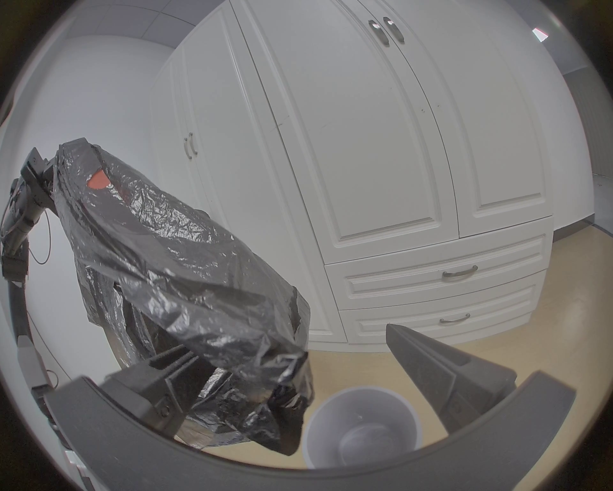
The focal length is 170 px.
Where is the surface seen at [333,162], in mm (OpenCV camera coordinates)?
(70, -215, 401)

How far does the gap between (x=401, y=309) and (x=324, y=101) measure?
65.0 cm

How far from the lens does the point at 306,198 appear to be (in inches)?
18.16

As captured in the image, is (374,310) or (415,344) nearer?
(415,344)

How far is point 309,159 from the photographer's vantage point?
1.373 ft

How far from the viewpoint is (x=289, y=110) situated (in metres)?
0.383

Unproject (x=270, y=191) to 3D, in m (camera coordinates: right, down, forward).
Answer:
(-0.113, -0.167, 0.493)

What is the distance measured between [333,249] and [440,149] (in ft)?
1.286

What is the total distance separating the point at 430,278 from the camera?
0.404m

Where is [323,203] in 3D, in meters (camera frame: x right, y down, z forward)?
(0.046, -0.115, 0.449)

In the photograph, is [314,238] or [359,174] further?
[314,238]

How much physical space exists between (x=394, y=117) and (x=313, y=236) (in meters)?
0.386

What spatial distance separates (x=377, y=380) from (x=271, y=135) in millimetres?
885

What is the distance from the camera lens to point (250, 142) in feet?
1.499

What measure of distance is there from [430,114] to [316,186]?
0.350 m

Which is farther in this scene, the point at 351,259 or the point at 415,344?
the point at 351,259

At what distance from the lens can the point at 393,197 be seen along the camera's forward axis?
37.8cm

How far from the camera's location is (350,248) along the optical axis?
1.531 ft

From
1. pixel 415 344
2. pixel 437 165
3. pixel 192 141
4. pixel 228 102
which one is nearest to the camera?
pixel 415 344

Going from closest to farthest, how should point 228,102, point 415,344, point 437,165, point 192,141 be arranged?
point 415,344 → point 437,165 → point 228,102 → point 192,141

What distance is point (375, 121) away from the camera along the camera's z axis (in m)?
0.327

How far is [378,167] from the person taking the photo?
36.5cm

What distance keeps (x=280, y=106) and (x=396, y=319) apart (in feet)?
2.478
